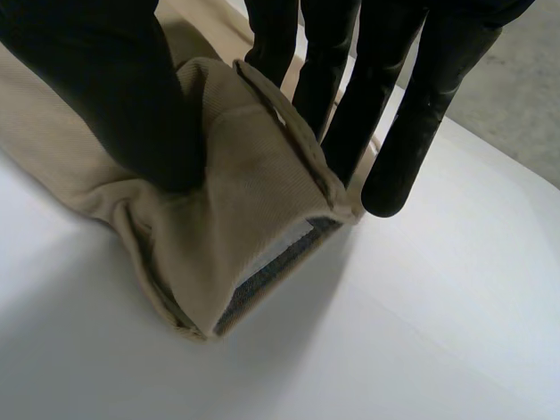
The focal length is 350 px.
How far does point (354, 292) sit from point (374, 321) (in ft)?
0.057

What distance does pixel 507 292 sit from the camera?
0.244 m

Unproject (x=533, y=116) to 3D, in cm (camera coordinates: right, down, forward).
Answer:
(41.4, -15.3, 57.0)

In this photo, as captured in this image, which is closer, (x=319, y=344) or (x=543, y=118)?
(x=319, y=344)

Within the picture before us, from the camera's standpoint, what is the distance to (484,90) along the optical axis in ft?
1.901

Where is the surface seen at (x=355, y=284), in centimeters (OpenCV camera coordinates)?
(4.0, 3.9, 18.7)

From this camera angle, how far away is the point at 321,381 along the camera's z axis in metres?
0.147

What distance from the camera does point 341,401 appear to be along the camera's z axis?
0.479ft

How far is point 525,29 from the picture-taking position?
0.525 m

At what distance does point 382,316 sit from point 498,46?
1.835 feet

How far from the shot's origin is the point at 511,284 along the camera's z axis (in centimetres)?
25.1

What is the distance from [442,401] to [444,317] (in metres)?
0.048

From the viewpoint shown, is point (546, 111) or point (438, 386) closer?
point (438, 386)

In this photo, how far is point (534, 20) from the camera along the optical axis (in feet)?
1.691

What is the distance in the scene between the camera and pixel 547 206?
461 millimetres

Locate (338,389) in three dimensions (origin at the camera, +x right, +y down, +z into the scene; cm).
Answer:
(2.5, 7.6, 14.8)

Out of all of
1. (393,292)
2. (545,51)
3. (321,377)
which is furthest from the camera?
(545,51)

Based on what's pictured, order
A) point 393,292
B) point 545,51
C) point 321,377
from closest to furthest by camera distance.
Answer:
point 321,377
point 393,292
point 545,51

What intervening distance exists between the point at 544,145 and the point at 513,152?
0.144ft

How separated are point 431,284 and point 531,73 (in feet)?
1.696

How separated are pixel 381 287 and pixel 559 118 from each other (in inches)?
22.31

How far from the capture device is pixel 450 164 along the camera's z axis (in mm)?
391
